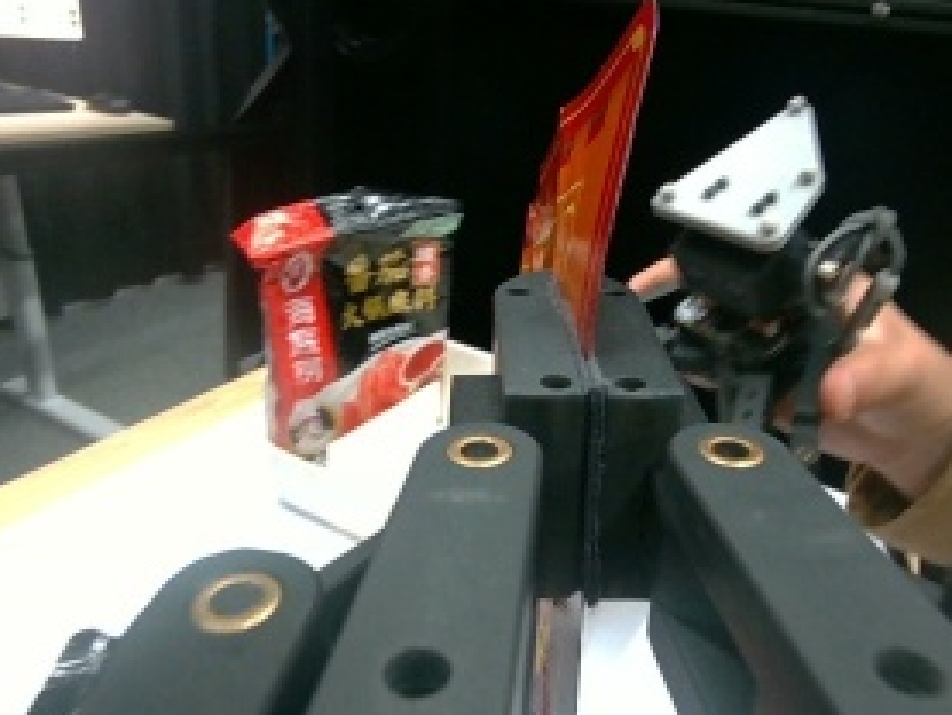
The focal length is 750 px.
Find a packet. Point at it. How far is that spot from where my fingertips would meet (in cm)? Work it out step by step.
Where the fingertips would meet: pixel (544, 336), depth ≈ 10.8 cm
Packet: pixel (348, 252), depth ≈ 47.0 cm
Ahead = object depth - fingertip depth = 47.0 - 10.8 = 36.2 cm
Right of the fingertips ≈ -10.7 cm
Down from the fingertips ≈ -6.8 cm
Straight-line distance = √(ahead² + right² + down²) = √(36.2² + (-10.7)² + (-6.8)²) = 38.4 cm
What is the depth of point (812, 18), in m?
0.971
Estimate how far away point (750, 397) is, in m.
0.276
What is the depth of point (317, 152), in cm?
151.6
